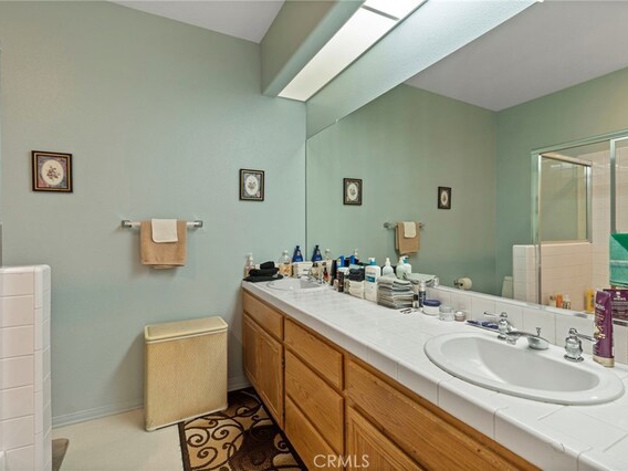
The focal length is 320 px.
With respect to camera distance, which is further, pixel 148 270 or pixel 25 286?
pixel 148 270

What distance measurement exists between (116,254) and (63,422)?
3.55 feet

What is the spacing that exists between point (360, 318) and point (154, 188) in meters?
1.68

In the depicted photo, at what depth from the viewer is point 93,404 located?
2113mm

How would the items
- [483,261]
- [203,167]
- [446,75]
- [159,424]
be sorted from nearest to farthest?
[483,261] < [446,75] < [159,424] < [203,167]

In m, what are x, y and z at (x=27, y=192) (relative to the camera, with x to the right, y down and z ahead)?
(-1.69, -0.25, 1.94)

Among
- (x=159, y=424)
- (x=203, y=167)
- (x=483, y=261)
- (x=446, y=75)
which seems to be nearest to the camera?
(x=483, y=261)

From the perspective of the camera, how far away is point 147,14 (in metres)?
2.20

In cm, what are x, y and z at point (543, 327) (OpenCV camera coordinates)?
(84, 34, 114)

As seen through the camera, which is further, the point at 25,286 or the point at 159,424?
the point at 159,424

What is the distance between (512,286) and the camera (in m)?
1.29

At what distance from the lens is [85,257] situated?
2066 mm

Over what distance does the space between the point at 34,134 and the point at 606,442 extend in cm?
277

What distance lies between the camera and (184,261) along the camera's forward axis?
2212 mm

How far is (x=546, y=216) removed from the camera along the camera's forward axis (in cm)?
117

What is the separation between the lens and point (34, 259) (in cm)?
196

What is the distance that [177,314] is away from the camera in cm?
230

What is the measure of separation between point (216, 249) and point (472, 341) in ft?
6.01

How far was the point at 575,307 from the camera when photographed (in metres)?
1.08

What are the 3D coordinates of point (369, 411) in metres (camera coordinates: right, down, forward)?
(0.19, 0.60, 1.08)

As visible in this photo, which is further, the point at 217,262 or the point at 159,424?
the point at 217,262

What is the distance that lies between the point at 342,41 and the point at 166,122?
130cm

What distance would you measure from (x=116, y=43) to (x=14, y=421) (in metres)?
2.18
